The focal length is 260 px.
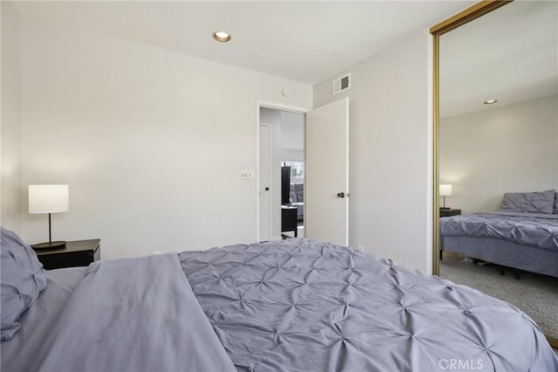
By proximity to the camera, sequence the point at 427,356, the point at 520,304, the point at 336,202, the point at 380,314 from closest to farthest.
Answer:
the point at 427,356, the point at 380,314, the point at 520,304, the point at 336,202

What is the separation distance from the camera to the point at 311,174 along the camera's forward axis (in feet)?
12.5

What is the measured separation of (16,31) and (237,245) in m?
2.64

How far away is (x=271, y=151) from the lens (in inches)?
193

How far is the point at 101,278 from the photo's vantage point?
46.6 inches

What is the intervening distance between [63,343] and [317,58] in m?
3.25

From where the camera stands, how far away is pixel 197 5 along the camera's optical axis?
218 cm

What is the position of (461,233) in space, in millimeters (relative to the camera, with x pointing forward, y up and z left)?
(2395, -430, -1654)

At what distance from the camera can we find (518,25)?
200cm

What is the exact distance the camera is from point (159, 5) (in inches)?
85.6

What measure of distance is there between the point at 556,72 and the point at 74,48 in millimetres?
3946

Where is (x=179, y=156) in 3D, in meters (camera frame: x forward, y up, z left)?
(2.99, 0.33, 1.13)

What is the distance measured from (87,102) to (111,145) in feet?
1.46

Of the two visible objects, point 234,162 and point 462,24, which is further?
point 234,162

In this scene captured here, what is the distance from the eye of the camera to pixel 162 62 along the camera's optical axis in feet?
9.52

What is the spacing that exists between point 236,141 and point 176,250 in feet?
4.85

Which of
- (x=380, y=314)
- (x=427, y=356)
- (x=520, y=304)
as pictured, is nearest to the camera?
(x=427, y=356)

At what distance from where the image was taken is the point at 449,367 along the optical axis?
653 millimetres

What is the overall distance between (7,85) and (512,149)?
13.1 feet

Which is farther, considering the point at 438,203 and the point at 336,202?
the point at 336,202

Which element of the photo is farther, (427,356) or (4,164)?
(4,164)

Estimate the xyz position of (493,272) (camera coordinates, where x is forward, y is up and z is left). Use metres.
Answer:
(2.21, -0.72, -1.79)

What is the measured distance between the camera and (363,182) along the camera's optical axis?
3.16 meters
